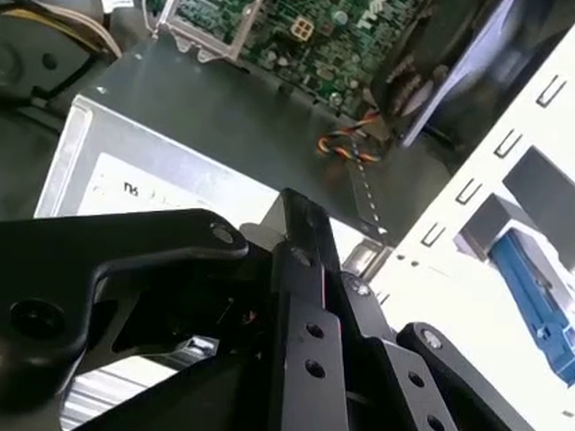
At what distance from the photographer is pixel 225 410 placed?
7.5cm

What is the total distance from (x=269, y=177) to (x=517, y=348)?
35.2cm

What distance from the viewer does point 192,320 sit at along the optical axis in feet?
0.35

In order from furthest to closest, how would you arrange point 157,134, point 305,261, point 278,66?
1. point 278,66
2. point 157,134
3. point 305,261

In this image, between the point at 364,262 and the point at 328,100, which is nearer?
the point at 364,262

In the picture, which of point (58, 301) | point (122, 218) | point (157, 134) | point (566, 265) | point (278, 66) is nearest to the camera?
point (58, 301)

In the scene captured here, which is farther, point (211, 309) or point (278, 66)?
point (278, 66)

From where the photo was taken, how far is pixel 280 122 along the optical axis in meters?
0.30

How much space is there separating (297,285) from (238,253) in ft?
0.04

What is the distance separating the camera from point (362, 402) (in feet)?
0.30

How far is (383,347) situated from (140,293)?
0.149 feet

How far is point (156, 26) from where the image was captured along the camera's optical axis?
29.7cm

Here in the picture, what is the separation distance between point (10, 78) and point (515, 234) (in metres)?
0.35

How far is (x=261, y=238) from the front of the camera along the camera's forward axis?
131mm

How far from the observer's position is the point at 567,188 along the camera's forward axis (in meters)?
0.30

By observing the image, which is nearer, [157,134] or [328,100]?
[157,134]

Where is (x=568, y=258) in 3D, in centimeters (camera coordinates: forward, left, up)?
(26.2, -13.8, -2.1)

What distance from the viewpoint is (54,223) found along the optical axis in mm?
88

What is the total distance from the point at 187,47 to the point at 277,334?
252mm

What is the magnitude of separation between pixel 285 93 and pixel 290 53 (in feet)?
0.09

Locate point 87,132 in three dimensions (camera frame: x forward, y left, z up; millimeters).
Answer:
(207, 78, 32)

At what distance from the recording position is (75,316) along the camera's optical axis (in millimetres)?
72

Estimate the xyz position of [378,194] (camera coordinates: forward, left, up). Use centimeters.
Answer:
(27.4, -4.6, 1.1)
